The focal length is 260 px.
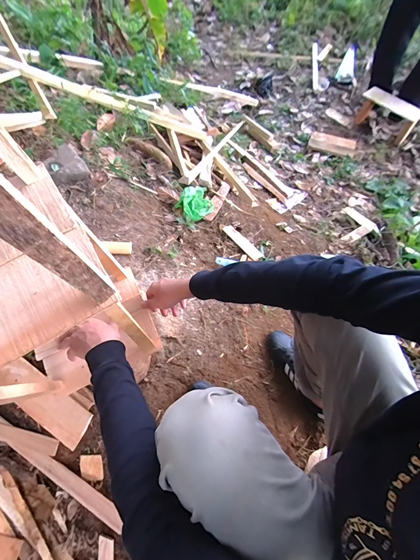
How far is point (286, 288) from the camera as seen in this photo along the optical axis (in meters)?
0.384

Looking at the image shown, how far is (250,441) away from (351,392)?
26.1 cm

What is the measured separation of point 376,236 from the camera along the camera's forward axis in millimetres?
1247

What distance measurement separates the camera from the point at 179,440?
0.255m

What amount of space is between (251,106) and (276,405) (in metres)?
2.072

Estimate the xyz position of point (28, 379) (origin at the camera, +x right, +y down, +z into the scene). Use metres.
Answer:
(-0.495, 0.274, 0.717)

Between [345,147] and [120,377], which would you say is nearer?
[120,377]

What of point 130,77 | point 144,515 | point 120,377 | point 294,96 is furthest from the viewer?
point 294,96

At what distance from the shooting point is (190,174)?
1259 mm

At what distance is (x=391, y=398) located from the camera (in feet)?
1.363

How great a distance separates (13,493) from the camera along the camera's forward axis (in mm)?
700

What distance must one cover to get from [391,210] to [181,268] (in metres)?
1.237

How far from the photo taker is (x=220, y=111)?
206.5 centimetres

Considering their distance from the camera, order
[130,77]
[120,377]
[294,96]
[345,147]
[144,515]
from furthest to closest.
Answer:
[294,96], [345,147], [130,77], [120,377], [144,515]

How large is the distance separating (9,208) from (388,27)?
7.116ft

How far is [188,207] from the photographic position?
1.099 meters

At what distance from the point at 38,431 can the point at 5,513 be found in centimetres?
23.9

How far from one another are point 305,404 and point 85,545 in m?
0.682

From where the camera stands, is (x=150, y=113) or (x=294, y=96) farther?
(x=294, y=96)

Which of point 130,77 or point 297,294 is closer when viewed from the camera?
point 297,294

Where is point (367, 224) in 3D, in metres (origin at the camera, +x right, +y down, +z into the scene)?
(0.791, -0.278, 1.341)

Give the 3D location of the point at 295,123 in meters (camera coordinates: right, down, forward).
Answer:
(0.657, -1.200, 2.051)

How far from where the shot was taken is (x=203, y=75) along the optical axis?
2.269 metres
